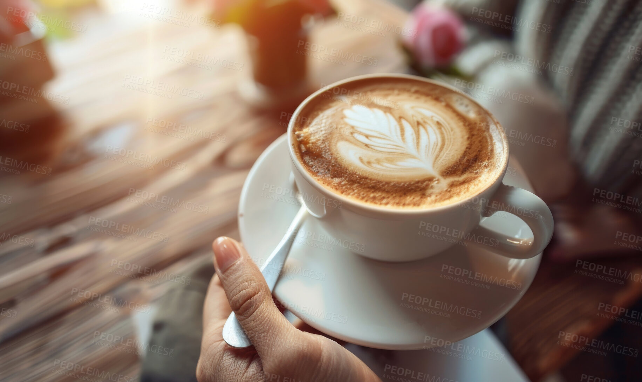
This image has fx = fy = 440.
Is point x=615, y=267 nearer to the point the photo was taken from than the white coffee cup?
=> no
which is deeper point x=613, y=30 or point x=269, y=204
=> point x=613, y=30
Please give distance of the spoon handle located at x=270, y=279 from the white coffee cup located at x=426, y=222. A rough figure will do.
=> roughly 80 mm
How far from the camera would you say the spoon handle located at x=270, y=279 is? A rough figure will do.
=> roughly 214 mm
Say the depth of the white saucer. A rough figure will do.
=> roughly 219 mm
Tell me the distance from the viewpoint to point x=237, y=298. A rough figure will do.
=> roughly 200 mm
